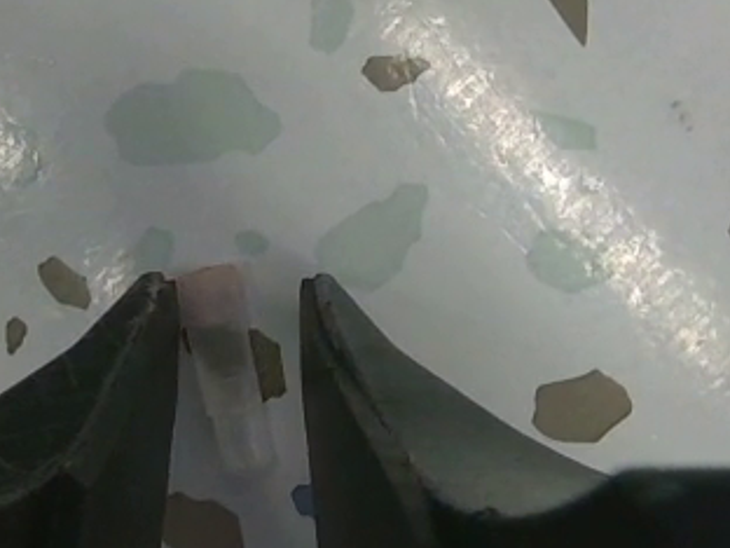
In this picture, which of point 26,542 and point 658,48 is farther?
point 658,48

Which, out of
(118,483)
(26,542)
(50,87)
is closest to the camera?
(26,542)

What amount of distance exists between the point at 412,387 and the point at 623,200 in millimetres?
71

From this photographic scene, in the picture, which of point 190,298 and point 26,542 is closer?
point 26,542

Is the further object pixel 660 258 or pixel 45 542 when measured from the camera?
pixel 660 258

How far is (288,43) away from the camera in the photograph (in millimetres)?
147

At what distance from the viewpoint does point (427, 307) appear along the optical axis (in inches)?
6.14

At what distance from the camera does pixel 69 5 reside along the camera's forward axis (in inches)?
5.62

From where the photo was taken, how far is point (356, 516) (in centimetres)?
8.3

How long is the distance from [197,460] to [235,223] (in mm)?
41

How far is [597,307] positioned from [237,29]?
0.245 ft

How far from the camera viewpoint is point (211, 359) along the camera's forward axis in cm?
15.4

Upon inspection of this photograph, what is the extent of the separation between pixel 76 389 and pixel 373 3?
0.272ft

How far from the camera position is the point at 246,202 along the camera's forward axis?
0.494 ft

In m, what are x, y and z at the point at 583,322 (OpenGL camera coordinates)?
(0.035, -0.008, -0.159)

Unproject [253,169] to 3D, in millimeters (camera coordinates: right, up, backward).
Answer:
(-18, 17, -150)

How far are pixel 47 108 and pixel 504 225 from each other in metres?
0.077

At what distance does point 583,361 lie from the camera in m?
0.160

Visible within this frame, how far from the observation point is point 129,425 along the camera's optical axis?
9.3 centimetres

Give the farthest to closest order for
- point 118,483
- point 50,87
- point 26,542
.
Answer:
point 50,87
point 118,483
point 26,542

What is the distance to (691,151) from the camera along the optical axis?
15.6cm

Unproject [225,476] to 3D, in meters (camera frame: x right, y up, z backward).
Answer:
(-0.024, -0.034, -0.158)
